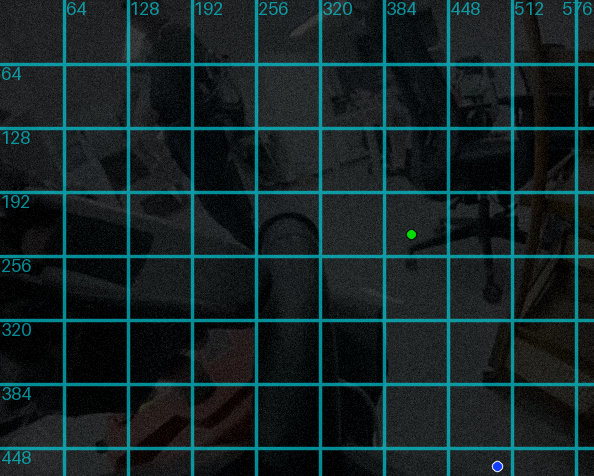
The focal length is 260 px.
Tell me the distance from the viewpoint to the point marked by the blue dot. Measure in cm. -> 31.1
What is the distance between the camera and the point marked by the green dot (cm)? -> 144.5
